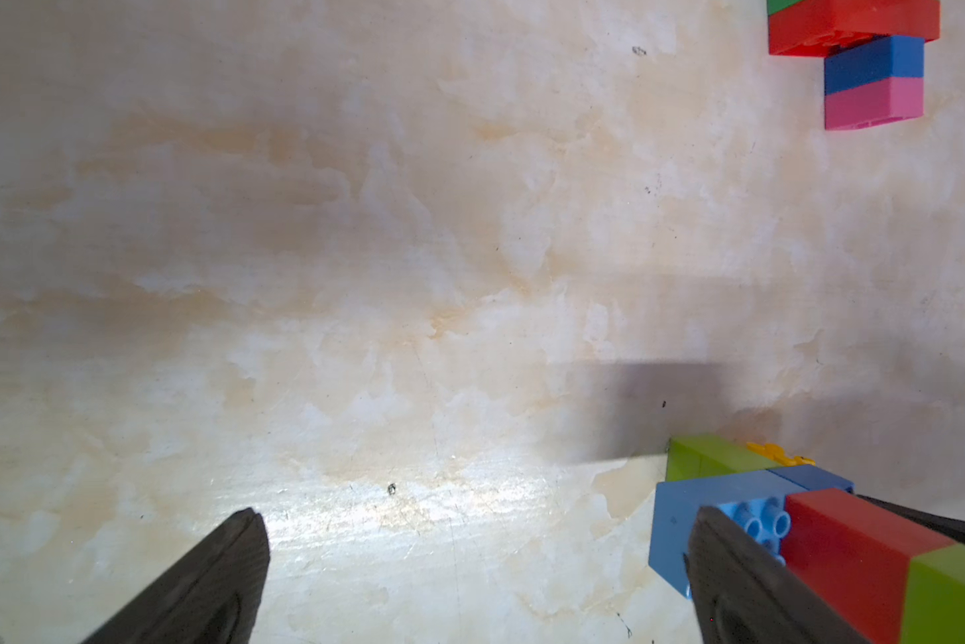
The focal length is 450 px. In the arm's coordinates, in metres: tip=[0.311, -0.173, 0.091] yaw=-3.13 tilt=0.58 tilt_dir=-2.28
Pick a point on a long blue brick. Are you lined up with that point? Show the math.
Long blue brick: pixel (891, 58)
Where the gripper would land: (387, 419)
Error right in the picture ≈ 0.255 m
Error up in the picture ≈ 0.152 m
Picture right, in the arm's axes = (cos(yaw), sin(yaw)) = (cos(-3.13), sin(-3.13)) = (-1.000, -0.012)
Picture up, in the arm's axes = (-sin(yaw), cos(yaw)) = (0.012, -1.000)
Move = error right · picture right + error up · picture up = 0.255 · (-1.000, -0.012) + 0.152 · (0.012, -1.000) = (-0.253, -0.155) m
New position = tip + move = (0.311, -0.173) + (-0.253, -0.155) = (0.058, -0.328) m
Distance to move = √((-0.253)² + (-0.155)²) = 0.297 m
Lined up (within 0.02 m)? 0.297 ≥ 0.02, so no
